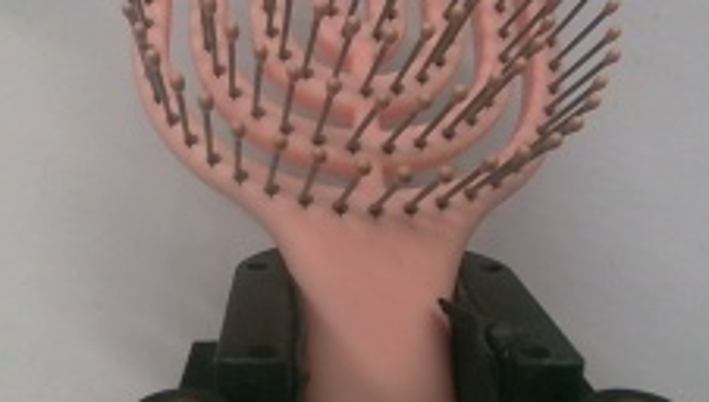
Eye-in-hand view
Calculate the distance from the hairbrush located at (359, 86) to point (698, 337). 9.4 centimetres
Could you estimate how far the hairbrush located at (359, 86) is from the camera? 9.1 centimetres
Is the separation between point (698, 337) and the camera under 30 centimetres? yes
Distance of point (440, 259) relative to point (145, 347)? 7.0 centimetres
